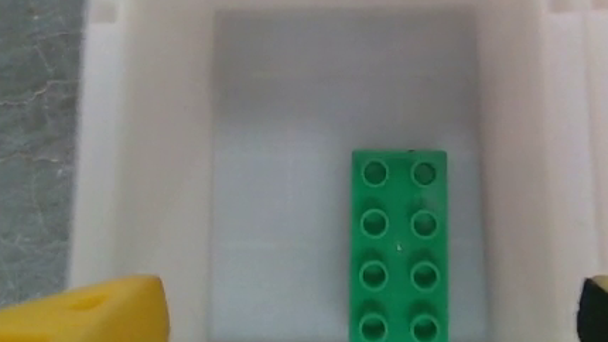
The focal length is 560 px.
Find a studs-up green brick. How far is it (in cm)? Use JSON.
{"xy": [399, 185], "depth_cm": 18.2}
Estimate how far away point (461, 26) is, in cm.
21.0
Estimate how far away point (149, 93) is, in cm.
14.7
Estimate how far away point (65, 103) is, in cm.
21.2
